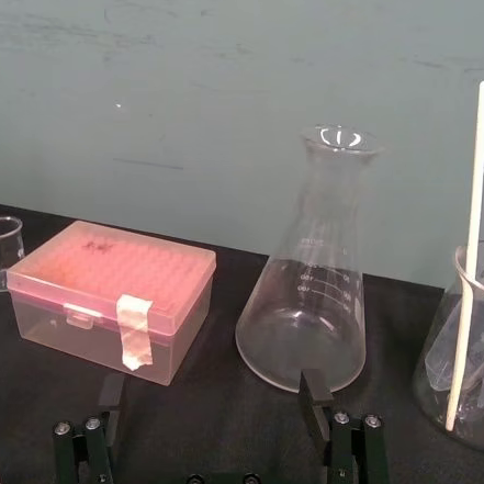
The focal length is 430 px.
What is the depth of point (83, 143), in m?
0.71
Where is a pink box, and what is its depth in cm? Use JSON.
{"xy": [111, 296], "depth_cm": 25.9}
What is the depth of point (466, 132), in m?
0.54
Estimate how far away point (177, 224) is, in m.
0.73
